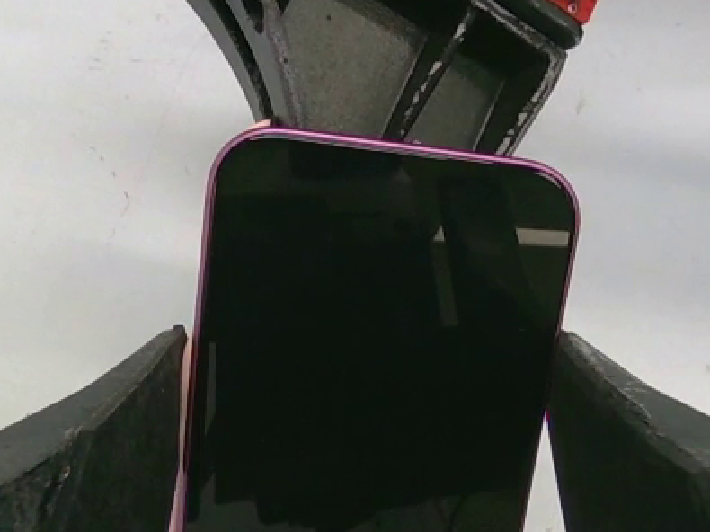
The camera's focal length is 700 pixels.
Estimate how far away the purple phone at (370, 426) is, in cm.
14.0
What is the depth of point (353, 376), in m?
0.135
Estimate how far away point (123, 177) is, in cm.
40.1
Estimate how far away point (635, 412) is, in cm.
10.1
